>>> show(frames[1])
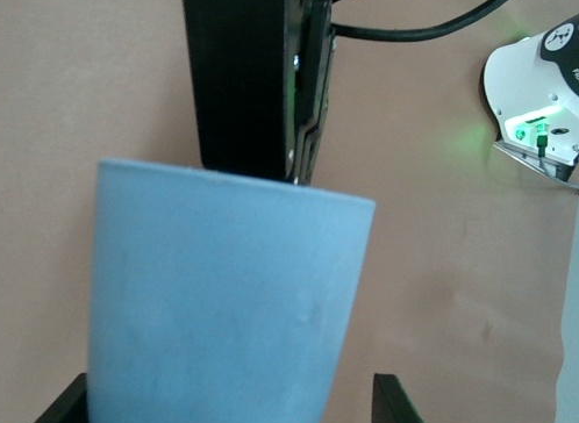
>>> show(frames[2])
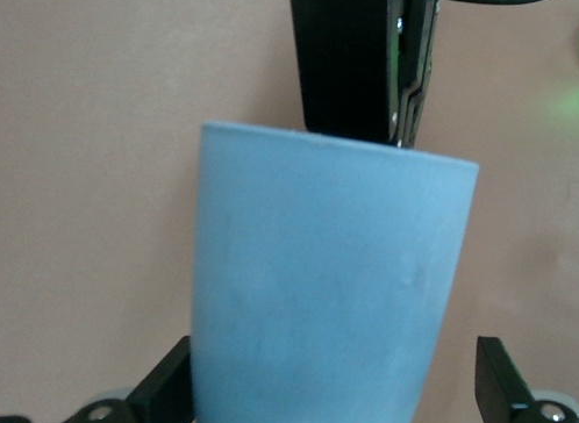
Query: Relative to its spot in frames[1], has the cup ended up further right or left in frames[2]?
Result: right
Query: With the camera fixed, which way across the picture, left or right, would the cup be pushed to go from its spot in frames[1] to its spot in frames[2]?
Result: right
